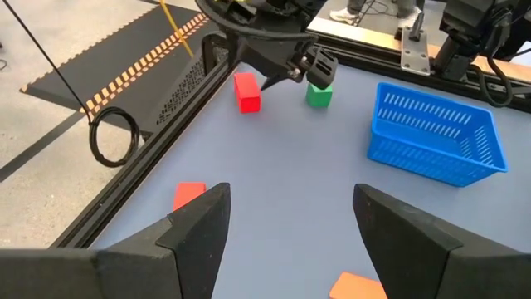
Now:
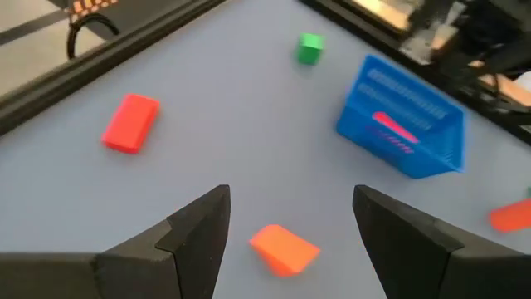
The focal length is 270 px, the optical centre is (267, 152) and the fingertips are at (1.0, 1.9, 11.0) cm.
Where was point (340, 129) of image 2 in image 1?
[372, 156]
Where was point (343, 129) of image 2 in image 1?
[374, 155]
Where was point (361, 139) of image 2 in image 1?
[393, 160]
